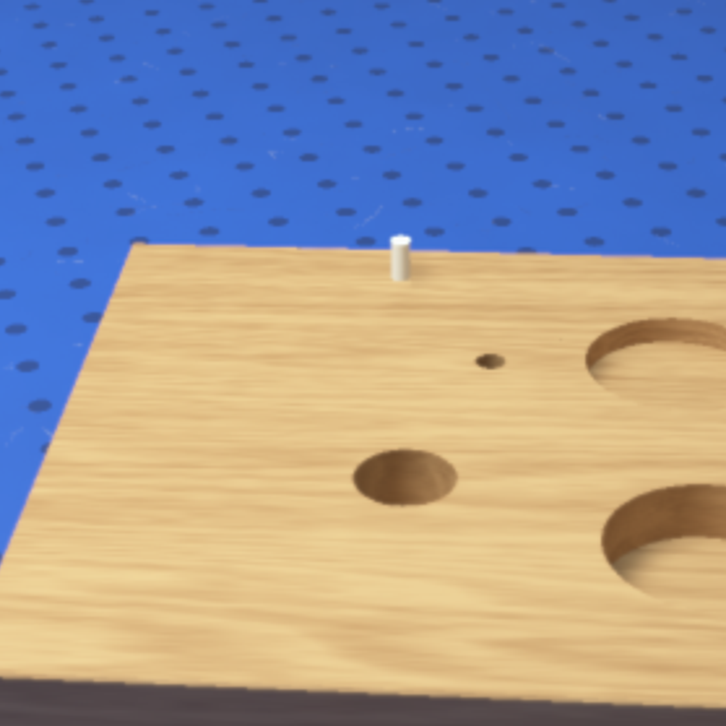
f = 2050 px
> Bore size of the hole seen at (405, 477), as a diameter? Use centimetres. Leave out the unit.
1.9
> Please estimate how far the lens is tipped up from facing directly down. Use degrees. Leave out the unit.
60
